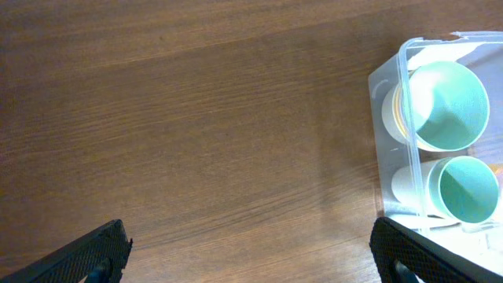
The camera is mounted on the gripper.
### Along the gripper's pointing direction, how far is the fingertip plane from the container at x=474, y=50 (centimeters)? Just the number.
28.7

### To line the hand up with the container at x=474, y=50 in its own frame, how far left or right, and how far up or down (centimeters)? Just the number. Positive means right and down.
(+29.5, -3.4)

